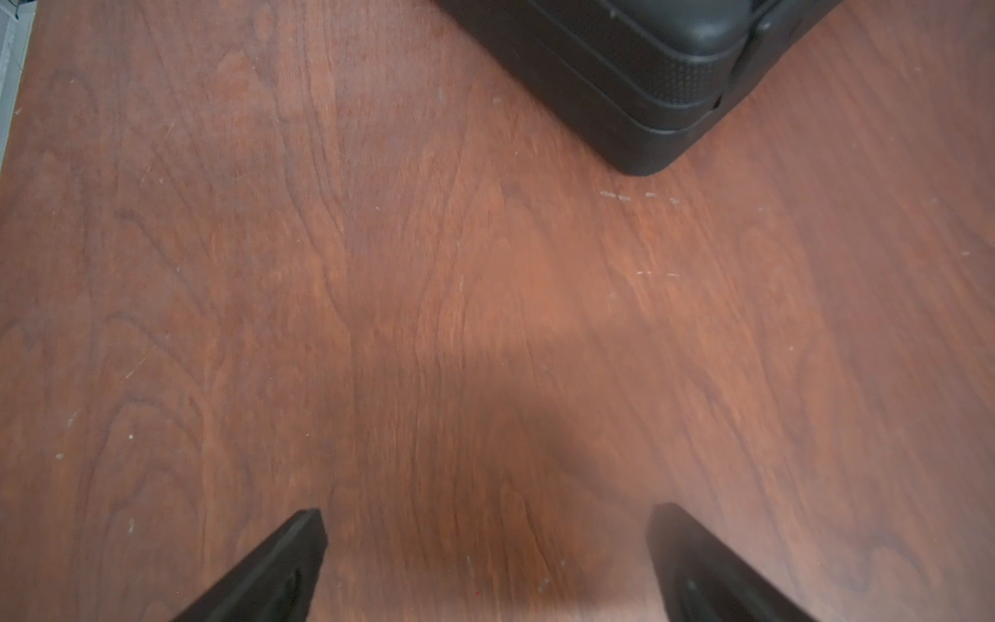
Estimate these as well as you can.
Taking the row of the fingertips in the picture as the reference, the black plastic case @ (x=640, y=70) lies above it.
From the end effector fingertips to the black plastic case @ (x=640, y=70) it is 133 mm.
